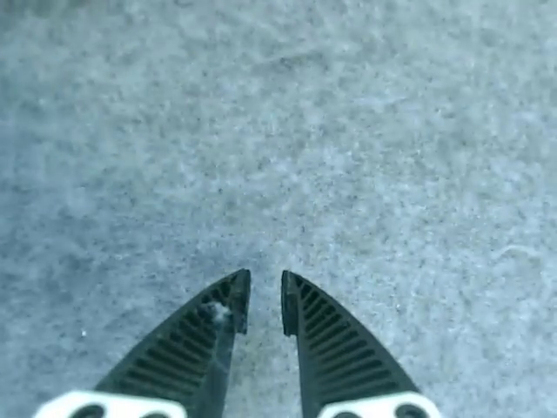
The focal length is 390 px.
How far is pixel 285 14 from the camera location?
173 mm

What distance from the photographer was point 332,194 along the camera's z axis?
6.48 inches

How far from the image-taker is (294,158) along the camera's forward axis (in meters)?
0.163

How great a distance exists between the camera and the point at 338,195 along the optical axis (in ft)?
0.541

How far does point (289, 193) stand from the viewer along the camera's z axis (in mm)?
160

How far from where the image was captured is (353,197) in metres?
0.166

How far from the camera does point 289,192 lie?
0.160 meters
